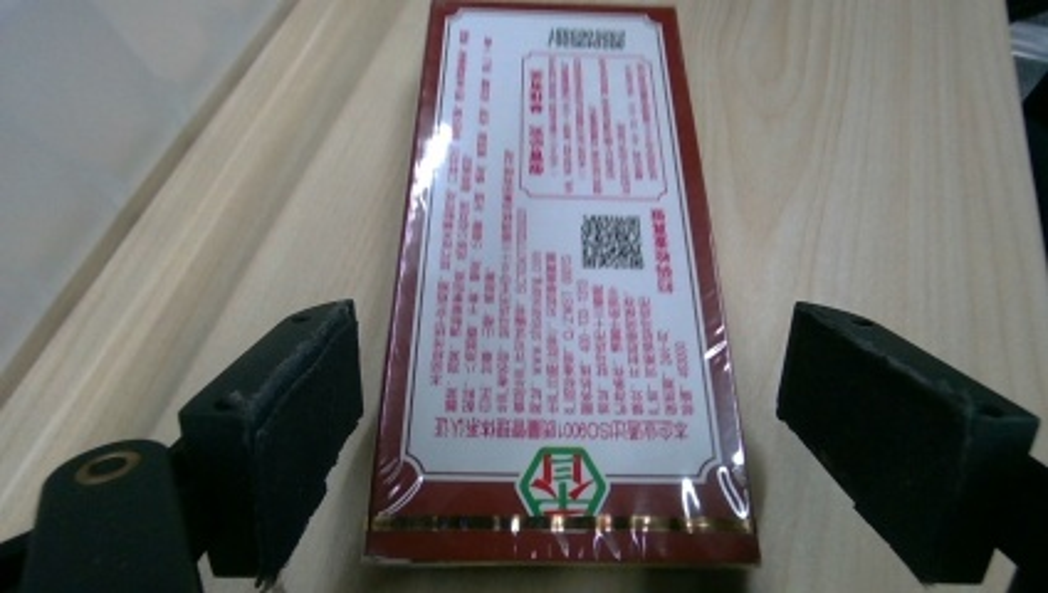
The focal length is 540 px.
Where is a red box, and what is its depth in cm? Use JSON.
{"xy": [559, 285], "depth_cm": 9.5}
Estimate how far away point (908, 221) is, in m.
0.13
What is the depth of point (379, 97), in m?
0.14
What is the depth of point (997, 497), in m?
0.06
